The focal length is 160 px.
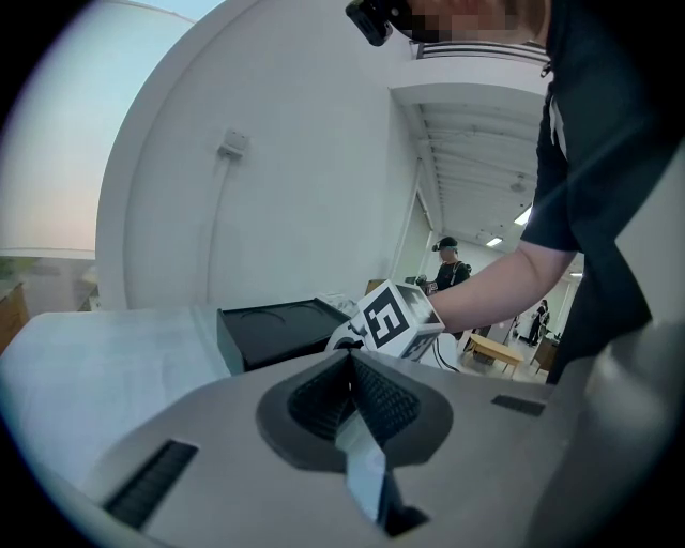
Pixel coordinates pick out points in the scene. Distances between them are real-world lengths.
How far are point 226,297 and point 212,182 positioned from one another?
421 millimetres

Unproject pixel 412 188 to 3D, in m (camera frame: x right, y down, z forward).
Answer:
(0.883, -1.086, 1.871)

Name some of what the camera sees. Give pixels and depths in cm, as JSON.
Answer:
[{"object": "black box", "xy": [272, 330], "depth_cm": 25.7}]

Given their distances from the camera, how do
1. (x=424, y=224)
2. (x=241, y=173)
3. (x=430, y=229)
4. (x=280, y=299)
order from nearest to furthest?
1. (x=241, y=173)
2. (x=280, y=299)
3. (x=424, y=224)
4. (x=430, y=229)

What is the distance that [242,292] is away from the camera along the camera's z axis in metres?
0.605

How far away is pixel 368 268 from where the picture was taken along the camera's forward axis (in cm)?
150.5

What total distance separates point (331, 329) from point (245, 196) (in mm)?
548

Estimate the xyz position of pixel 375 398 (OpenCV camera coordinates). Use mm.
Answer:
(17, 71, 77)

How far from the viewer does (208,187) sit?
1.290 ft

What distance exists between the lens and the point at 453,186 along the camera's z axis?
2362 millimetres

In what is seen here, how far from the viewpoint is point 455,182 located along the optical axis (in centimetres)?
222.4

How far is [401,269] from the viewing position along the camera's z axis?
3.074 metres

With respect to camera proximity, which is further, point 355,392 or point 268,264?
point 268,264

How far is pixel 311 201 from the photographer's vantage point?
2.481 feet

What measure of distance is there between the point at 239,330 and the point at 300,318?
0.129 metres

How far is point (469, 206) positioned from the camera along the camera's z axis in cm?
272.7

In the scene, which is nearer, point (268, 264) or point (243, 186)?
point (243, 186)

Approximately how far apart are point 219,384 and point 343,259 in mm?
1082
